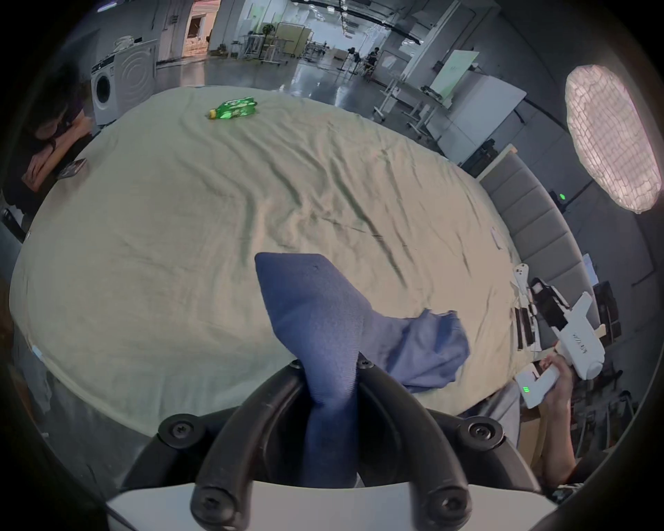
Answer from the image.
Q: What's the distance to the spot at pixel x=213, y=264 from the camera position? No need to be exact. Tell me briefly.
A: In camera coordinates, the spot at pixel x=213, y=264 has a depth of 25 centimeters.
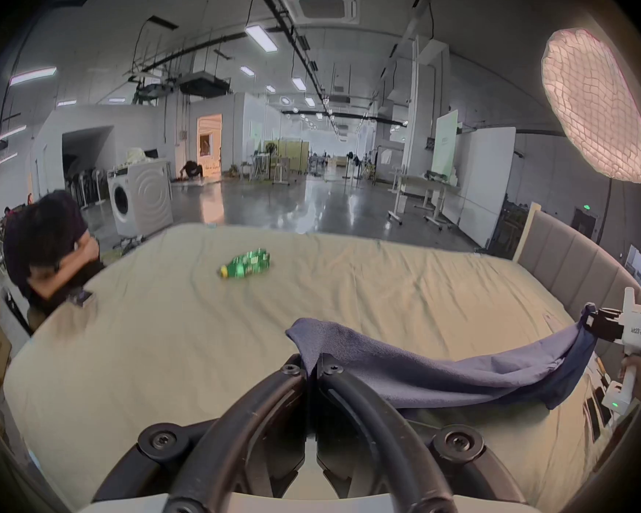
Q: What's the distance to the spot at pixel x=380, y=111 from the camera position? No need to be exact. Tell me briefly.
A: In camera coordinates, the spot at pixel x=380, y=111 has a depth of 585 centimeters.
